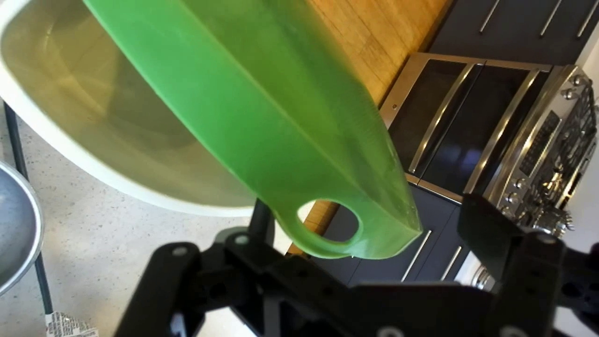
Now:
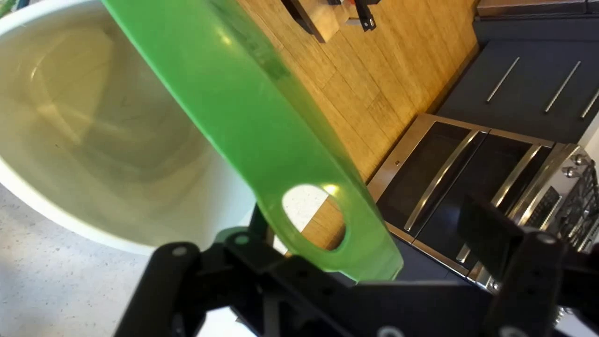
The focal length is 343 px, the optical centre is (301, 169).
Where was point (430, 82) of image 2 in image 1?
[420, 19]
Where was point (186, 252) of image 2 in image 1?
on the gripper
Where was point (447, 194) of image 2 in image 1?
[447, 132]
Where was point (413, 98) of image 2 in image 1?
[404, 38]
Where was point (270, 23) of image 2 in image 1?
out of view
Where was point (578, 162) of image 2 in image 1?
[577, 82]
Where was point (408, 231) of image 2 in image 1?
[413, 172]
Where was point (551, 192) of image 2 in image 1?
[551, 116]
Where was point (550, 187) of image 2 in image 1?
[550, 111]
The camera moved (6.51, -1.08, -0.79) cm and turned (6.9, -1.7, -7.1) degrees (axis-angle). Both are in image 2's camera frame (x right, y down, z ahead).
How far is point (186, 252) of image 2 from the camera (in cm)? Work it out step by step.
Match in image 1: it moves with the camera, so can't triangulate
Depth ≈ 10.6 cm
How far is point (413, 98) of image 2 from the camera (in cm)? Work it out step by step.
Match in image 1: (404, 38)
Lens distortion: small
With the camera's turn undone = (404, 38) rotated by (-6.9, 1.7, 7.1) degrees = (424, 96)
Disparity in x = 424 - 413 = 11 px
Pixels from centre = 424 - 301 = 123 px
Depth = (focal length * move right - pixels from centre * move ahead) / disparity = (343 * 6.51 - 123 * (-0.79)) / 11 = (2232.93 - (-97.17)) / 11 = 2330.1 / 11 = 211.8 cm
